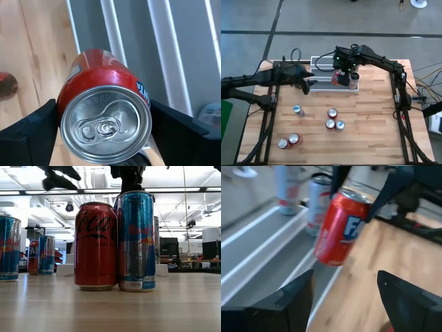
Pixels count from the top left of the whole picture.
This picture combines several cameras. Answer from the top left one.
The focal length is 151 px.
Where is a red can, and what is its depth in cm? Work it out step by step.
Location: (105, 103)
Opposite edges: (58, 111), (148, 101)
Span in the image = √((148 − 58)² + (111 − 101)²) = 91 px
Real span ≈ 5.5 cm
Depth = focal length × real span ÷ span in the image = 151 × 5.5 ÷ 91 = 9.1 cm
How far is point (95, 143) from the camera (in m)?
0.092
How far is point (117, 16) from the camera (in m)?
0.283
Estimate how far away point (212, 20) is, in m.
0.253
